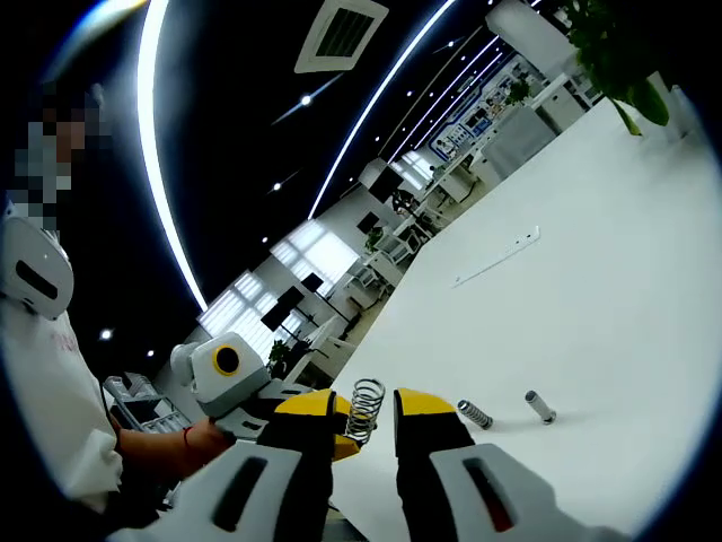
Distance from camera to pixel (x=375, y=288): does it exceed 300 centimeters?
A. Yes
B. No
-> A
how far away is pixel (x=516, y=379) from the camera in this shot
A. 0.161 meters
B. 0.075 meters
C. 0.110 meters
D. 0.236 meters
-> D
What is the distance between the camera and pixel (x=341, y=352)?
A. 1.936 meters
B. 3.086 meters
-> B
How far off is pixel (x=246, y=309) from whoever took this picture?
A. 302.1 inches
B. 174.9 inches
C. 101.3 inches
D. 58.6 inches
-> B
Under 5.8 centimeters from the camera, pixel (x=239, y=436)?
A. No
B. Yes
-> A
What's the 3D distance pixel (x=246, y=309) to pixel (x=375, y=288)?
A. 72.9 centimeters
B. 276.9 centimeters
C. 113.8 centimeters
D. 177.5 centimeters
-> B
